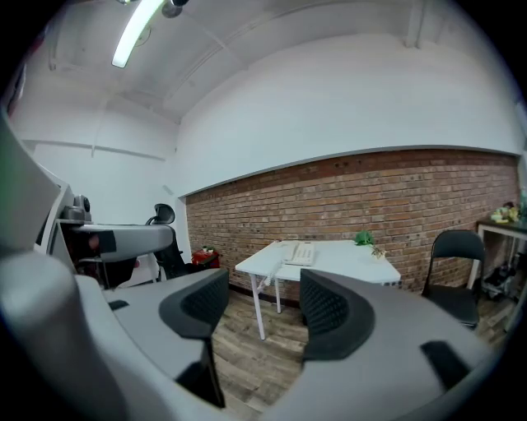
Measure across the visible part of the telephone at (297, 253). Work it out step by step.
True span ~ 16.3 cm
Edge pixels: (284, 253), (314, 253)
Span in the image = 314 - 284 = 30 px
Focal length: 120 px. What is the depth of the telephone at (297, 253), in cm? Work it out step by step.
Distance from the camera = focal length * true span / span in the image = 120 * 16.3 / 30 = 65.2 cm
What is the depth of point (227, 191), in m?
1.474
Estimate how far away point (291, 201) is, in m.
1.094
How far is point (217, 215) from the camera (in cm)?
156.5
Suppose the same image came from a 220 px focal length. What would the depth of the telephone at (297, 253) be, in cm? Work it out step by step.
Distance from the camera = focal length * true span / span in the image = 220 * 16.3 / 30 = 119.5 cm
